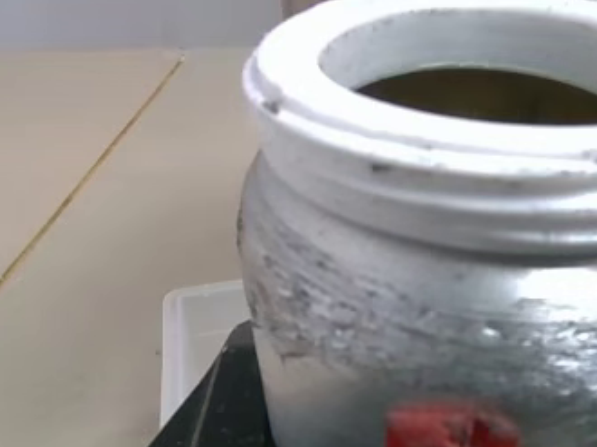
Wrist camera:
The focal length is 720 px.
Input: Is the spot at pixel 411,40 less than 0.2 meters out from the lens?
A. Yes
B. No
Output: A.
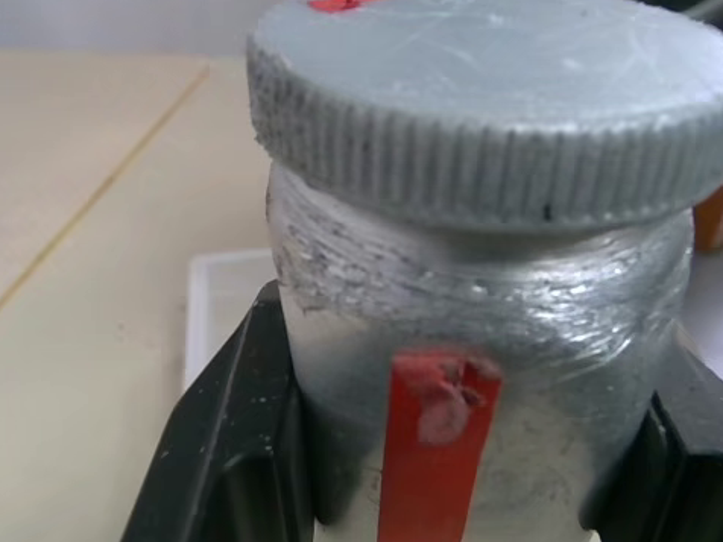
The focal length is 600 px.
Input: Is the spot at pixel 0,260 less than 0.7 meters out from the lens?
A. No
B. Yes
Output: B.
